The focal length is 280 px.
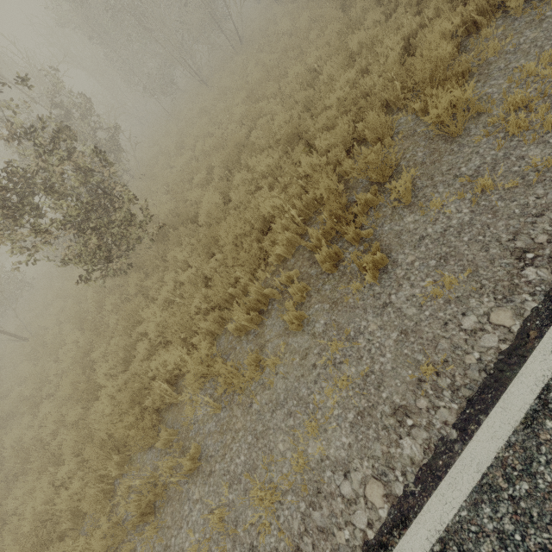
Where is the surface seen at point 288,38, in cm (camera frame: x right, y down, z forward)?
(54, -1021, 1186)

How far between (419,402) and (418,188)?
2860 mm

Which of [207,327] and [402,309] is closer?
[402,309]

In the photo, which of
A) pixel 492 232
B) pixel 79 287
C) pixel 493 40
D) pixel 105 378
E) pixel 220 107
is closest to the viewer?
pixel 492 232

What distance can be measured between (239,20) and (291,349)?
32153mm

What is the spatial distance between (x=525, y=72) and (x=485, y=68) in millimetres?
785

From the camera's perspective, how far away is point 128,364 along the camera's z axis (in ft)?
21.7

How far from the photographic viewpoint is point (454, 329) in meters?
2.79

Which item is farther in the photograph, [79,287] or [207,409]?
[79,287]

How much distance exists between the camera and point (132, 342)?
260 inches

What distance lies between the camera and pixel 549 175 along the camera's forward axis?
298cm

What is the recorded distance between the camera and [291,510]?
286 cm

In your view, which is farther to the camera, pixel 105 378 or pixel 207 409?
pixel 105 378

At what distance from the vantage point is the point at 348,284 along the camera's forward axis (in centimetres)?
384

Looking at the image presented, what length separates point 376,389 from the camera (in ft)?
9.68

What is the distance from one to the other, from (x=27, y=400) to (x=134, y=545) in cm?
786

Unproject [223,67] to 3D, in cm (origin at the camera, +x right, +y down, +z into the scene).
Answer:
(-321, -1282, 1698)

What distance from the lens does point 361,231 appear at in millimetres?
3932

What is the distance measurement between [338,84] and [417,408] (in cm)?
682

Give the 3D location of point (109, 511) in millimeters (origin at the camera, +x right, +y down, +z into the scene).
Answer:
(-2660, 3779, 4422)

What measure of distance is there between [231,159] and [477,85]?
19.6 feet

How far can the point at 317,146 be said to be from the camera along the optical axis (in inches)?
235

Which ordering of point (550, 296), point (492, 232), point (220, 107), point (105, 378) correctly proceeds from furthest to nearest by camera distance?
point (220, 107), point (105, 378), point (492, 232), point (550, 296)
